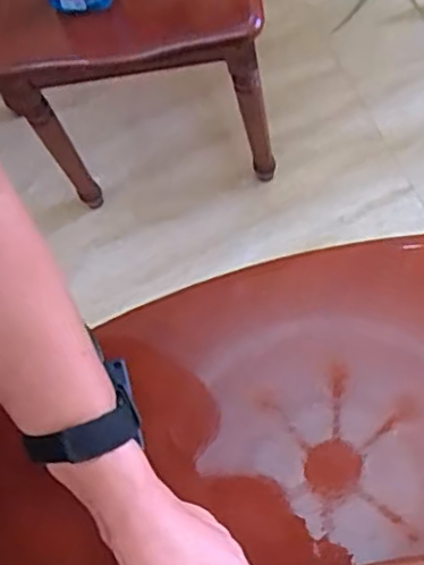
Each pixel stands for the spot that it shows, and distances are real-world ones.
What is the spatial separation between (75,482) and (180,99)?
1245 mm

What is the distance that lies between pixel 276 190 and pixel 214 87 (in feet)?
0.837

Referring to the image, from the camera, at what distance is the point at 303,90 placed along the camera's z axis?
160.0cm

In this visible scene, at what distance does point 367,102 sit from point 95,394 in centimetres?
124.6

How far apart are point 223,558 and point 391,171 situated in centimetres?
113.4

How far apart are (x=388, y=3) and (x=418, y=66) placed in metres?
0.162

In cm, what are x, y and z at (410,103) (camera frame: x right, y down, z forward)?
(42.5, -37.3, 148.4)

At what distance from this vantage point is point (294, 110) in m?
1.594

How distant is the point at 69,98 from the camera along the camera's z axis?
5.159ft

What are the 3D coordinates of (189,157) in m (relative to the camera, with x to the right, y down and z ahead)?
(-0.040, -0.261, 1.560)

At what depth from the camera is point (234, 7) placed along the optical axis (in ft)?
4.356

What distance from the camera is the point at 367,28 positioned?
161.2cm

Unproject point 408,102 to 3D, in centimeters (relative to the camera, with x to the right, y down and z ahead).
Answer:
(42.3, -37.8, 149.5)

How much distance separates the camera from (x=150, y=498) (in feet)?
1.395

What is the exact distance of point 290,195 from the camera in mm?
1506

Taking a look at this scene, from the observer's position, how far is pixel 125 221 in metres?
1.552

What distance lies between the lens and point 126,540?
0.413 meters

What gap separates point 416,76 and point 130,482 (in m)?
1.342
